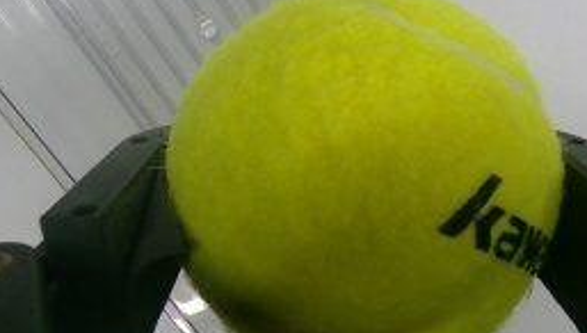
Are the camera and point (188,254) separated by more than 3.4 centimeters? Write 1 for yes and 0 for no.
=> 1
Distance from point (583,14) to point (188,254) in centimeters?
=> 20 centimeters
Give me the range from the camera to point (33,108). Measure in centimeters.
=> 21 centimeters
